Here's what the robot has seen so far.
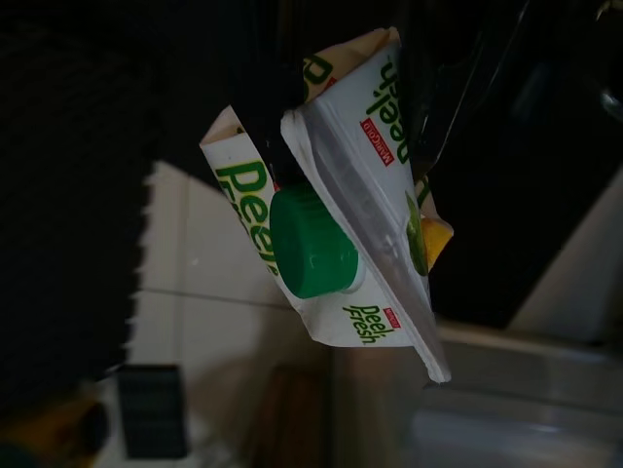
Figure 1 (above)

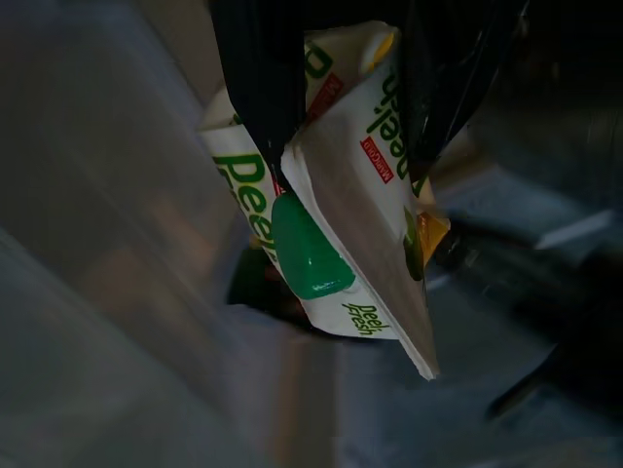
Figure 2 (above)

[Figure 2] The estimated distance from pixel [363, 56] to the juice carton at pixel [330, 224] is 2 inches.
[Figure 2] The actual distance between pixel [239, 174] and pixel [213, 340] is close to 10 inches.
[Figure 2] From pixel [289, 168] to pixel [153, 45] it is 15 inches.
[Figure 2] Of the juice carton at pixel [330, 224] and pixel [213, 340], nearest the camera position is the juice carton at pixel [330, 224].
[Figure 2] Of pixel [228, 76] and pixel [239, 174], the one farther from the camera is pixel [239, 174].
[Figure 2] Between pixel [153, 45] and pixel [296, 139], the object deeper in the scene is pixel [153, 45].
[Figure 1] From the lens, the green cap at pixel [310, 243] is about 3 inches away.
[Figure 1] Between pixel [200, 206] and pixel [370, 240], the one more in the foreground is pixel [370, 240].
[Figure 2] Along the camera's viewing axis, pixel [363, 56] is 3 inches out.
